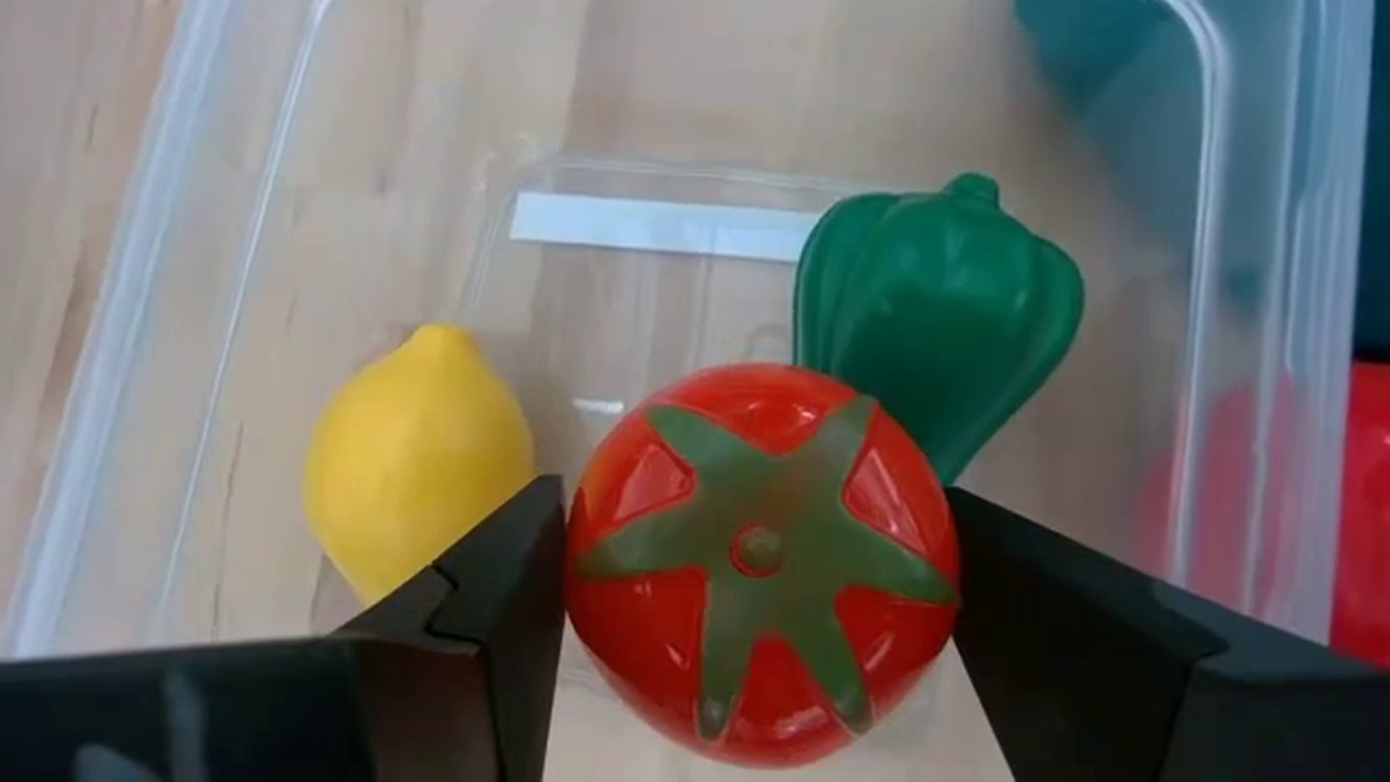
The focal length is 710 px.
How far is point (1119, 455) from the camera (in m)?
0.146
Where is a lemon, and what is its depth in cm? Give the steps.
Pixel: (418, 463)
Edge pixels: (313, 528), (504, 384)
Span in pixels = sqrt((504 - 313)^2 + (528 - 384)^2) = 239 px
True span ≈ 4.4 cm
Depth = focal length * true span / span in pixels = 710 * 4.4 / 239 = 13.1 cm
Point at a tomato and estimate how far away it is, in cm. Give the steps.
Pixel: (765, 557)
Edge pixels: (621, 421), (900, 700)
Span in pixels = sqrt((900 - 621)^2 + (700 - 421)^2) = 395 px
True span ≈ 4.9 cm
Depth = focal length * true span / span in pixels = 710 * 4.9 / 395 = 8.8 cm
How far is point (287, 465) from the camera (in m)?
0.178
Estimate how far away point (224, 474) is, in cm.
18.0
